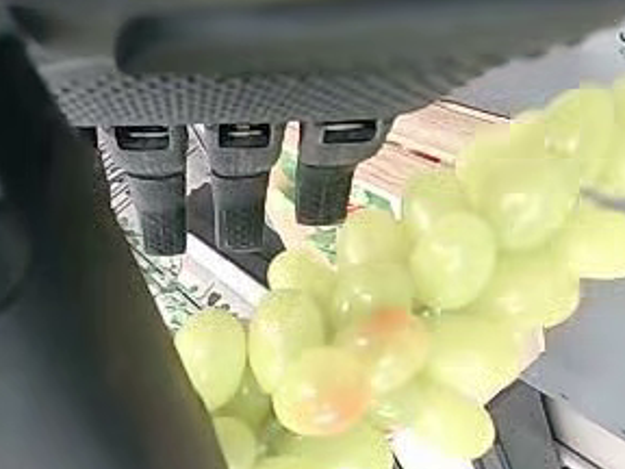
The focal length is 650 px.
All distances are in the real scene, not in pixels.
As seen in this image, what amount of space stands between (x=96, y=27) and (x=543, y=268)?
8.6 cm

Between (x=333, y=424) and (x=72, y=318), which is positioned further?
(x=333, y=424)

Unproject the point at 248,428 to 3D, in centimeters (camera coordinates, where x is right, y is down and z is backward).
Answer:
(-1.1, 3.5, -11.7)

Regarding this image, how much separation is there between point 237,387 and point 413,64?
0.072 metres

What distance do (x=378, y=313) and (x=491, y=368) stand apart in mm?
20

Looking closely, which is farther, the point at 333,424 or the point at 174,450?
the point at 333,424

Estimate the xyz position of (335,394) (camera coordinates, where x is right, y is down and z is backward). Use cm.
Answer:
(0.4, 2.6, -10.7)

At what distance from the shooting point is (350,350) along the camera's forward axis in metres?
0.110

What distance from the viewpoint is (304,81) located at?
77mm

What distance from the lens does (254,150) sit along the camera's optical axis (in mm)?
144

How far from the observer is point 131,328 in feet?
0.197

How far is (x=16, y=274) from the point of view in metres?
0.049

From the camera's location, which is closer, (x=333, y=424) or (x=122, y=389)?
(x=122, y=389)

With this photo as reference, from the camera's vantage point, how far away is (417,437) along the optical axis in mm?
113

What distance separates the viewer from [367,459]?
0.365 ft

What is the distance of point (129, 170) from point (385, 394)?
6.7 centimetres

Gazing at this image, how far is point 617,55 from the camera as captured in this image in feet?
1.925

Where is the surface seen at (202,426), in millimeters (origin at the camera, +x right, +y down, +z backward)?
(-12, 21, -70)

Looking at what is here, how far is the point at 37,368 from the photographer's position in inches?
1.95

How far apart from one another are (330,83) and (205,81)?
15mm

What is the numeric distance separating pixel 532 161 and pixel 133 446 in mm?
84
